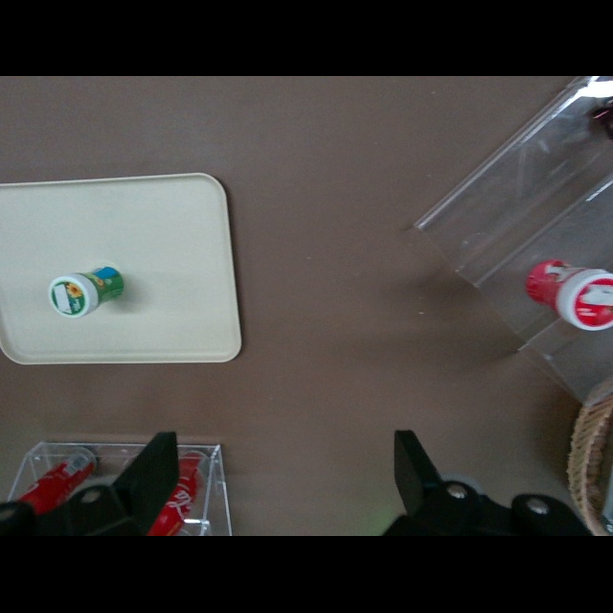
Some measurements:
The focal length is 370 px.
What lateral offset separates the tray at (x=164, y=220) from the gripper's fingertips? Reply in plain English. The left/right displacement of the tray at (x=164, y=220) relative to the tool tip is 194 mm to the left.
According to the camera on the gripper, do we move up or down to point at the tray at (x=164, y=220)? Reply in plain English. Per the wrist feed, pointing the jaws at the tray at (x=164, y=220) needs a move up.
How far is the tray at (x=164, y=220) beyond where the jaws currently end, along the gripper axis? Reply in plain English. Moving straight along its axis, the tool tip reaches the level of the tray at (x=164, y=220) after 368 mm.
